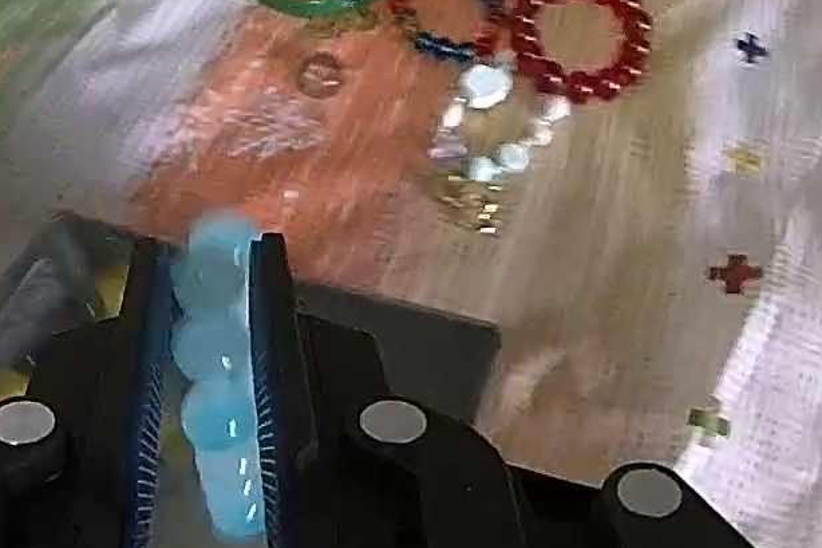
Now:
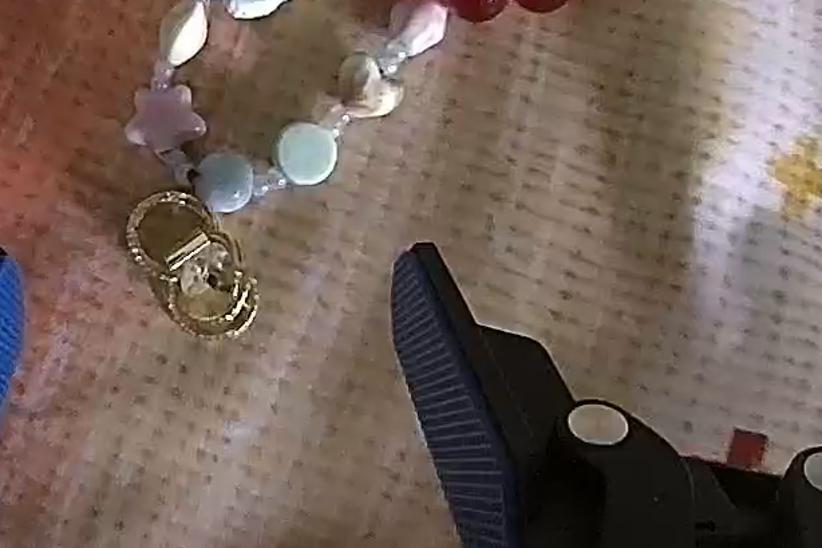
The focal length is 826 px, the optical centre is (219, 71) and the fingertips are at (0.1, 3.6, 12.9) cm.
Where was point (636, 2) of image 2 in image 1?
[653, 91]
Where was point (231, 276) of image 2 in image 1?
[488, 207]
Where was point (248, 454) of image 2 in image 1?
[502, 282]
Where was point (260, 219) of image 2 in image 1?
[497, 184]
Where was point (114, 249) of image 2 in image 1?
[429, 200]
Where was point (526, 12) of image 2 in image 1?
[603, 100]
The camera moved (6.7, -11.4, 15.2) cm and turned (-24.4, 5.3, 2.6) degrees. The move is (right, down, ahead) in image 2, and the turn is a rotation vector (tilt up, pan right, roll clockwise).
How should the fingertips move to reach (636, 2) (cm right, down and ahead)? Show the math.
Same point in image 1: (653, 91)
Lens distortion: large, but it mostly cancels out here
Corrected for the turn = (653, 91) rotated by (24.4, -5.3, -2.6) degrees = (584, -292)
Parallax in y = -292 - 2 = -294 px
Pixels from centre = -292 - 71 = -363 px
Depth = (focal length · move down - pixels from centre · move ahead) / parallax = (826 · (-11.4) - (-363) · 15.2) / (-294) = (-9416.4 - (-5517.6)) / (-294) = -3898.8 / (-294) = 13.3 cm
Right of the camera ≈ 7.4 cm
Down from the camera ≈ -1.2 cm
Offset = (right, down, depth) - fingertips = (7.4, -1.2, 13.3) - (0.1, 3.6, 12.9) = (7.3, -4.8, 0.4) cm
Between the fingers? no
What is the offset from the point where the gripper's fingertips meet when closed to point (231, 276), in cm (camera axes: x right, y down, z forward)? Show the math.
Same point in image 1: (488, 207)
Lens distortion: small
Corrected for the turn = (488, 207) rotated by (24.4, -5.3, -2.6) degrees = (408, -161)
Parallax in y = -161 - 276 = -437 px
Pixels from centre = -161 - 71 = -232 px
Depth = (focal length · move down - pixels from centre · move ahead) / parallax = (826 · (-11.4) - (-232) · 15.2) / (-437) = (-9416.4 - (-3526.4)) / (-437) = -5890 / (-437) = 13.5 cm
Right of the camera = (x - centre x) · depth / focal length = (231 - 219) · 13.5 / 826 = 0.2 cm
Down from the camera = (y - centre y) · depth / focal length = (276 - 71) · 13.5 / 826 = 3.4 cm
Offset = (right, down, depth) - fingertips = (0.2, 3.4, 13.5) - (0.1, 3.6, 12.9) = (0.1, -0.2, 0.6) cm
Between the fingers? maybe
